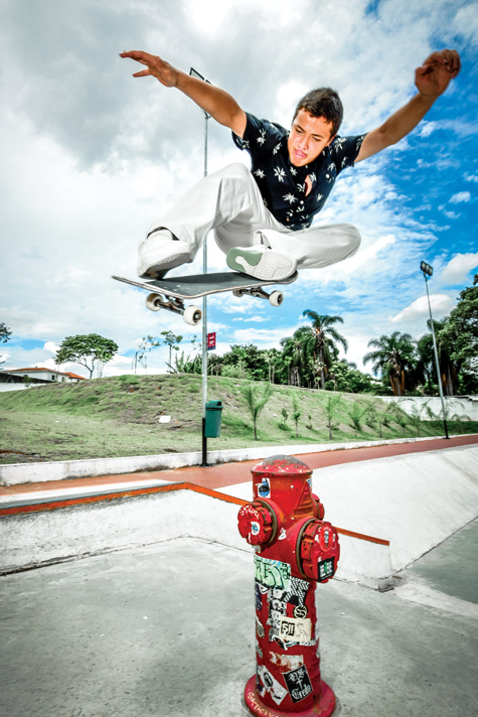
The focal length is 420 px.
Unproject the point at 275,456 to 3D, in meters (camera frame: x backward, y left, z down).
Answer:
(-2.21, -0.18, 0.50)

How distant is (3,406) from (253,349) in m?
28.2

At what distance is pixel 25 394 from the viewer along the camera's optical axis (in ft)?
72.5

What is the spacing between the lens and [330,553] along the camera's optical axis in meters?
1.89

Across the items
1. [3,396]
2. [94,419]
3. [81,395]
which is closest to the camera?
[94,419]

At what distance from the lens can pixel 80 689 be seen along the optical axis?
2.08m

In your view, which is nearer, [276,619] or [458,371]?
[276,619]

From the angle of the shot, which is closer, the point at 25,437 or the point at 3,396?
the point at 25,437

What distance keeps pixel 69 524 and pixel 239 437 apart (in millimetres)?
11282

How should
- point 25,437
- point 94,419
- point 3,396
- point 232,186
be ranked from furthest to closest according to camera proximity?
point 3,396 → point 94,419 → point 25,437 → point 232,186

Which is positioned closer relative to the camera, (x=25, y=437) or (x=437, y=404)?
(x=25, y=437)

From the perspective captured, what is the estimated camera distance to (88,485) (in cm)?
552

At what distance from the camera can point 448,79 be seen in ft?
6.13

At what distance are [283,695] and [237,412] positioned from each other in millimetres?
15828

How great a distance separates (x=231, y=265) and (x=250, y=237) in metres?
0.32

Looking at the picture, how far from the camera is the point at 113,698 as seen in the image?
2032 mm

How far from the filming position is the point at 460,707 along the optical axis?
2.11m

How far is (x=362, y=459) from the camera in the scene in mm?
9456

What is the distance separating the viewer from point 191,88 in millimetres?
1847

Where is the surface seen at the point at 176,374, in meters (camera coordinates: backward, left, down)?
(-20.90, 3.19, 0.72)

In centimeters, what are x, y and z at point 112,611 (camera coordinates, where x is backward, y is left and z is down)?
(-293, 89, 174)

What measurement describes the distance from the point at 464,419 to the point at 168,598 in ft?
110

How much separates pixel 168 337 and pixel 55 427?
1104 centimetres
